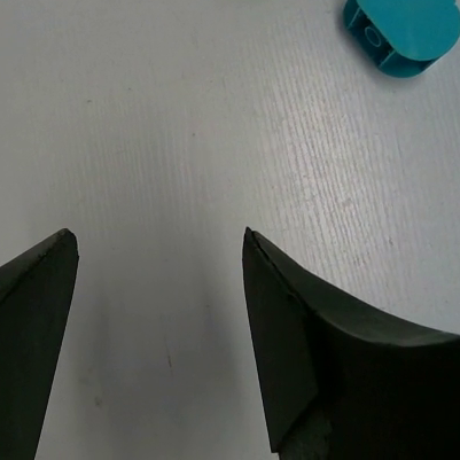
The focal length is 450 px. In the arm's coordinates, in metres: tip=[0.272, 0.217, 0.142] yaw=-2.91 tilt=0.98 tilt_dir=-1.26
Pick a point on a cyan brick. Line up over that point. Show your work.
Cyan brick: pixel (402, 15)
Going straight down, the gripper lands at: (193, 237)
Error right in the picture ≈ 0.114 m
Error up in the picture ≈ 0.118 m
Picture right, in the arm's axes = (cos(yaw), sin(yaw)) = (cos(-2.91), sin(-2.91)) = (-0.973, -0.230)
Picture up, in the arm's axes = (-sin(yaw), cos(yaw)) = (0.230, -0.973)
Move = error right × picture right + error up × picture up = 0.114 × (-0.973, -0.230) + 0.118 × (0.230, -0.973) = (-0.084, -0.141) m
New position = tip + move = (0.272, 0.217) + (-0.084, -0.141) = (0.188, 0.076) m
Length of the move = √((-0.084)² + (-0.141)²) = 0.164 m
Lined up to begin with (within 0.02 m)? 0.164 ≥ 0.02, so no
